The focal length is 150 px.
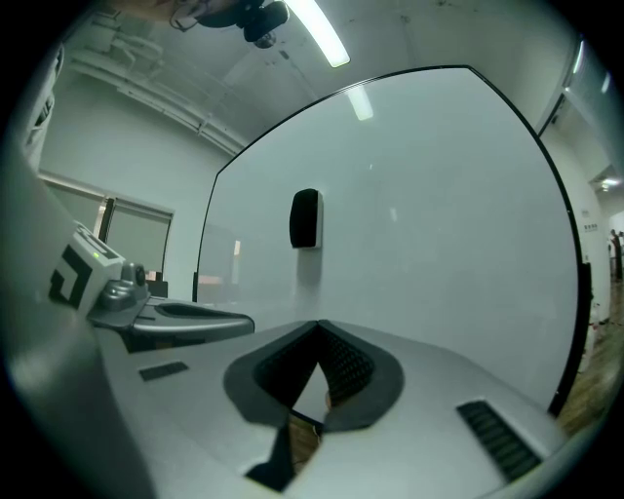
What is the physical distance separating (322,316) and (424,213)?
9.25 inches

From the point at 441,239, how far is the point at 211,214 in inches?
32.66

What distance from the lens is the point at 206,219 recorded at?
652mm

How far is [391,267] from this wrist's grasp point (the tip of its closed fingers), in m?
0.15

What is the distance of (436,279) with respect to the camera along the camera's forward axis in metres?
0.17

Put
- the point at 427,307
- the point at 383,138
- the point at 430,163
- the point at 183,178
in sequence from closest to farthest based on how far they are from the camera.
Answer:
the point at 427,307 → the point at 430,163 → the point at 383,138 → the point at 183,178

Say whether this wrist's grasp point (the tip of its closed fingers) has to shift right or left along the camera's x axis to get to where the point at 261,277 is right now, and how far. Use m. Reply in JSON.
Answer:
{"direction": "left", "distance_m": 0.121}

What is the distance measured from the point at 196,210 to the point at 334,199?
6.652ft

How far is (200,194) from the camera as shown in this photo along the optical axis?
5.153ft

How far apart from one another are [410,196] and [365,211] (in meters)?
0.08

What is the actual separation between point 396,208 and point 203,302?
0.75 meters

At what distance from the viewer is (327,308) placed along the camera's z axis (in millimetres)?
243

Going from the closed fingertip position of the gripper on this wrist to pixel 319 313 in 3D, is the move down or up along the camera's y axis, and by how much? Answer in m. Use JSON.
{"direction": "down", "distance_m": 0.063}

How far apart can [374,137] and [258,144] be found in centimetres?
47.2

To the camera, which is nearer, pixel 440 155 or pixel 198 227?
pixel 440 155

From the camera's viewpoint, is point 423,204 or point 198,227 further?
point 198,227

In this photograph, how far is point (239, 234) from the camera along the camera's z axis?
0.43m

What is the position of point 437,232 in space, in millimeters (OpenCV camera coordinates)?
(175, -23, 174)

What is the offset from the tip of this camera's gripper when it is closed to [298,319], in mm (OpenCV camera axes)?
(-23, 84, 161)

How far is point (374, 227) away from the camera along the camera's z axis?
22.5 centimetres

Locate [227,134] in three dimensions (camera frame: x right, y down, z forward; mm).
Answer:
(-1086, -1418, 1410)

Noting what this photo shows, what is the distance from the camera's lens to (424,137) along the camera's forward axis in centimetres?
19.4

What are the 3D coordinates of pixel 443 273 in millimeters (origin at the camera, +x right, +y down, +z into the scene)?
(176, 34, 162)

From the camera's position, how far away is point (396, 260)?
7.85 inches

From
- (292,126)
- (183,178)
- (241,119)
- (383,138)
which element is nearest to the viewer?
(383,138)

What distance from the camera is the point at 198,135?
132.9cm

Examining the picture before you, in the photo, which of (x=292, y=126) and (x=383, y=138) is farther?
(x=292, y=126)
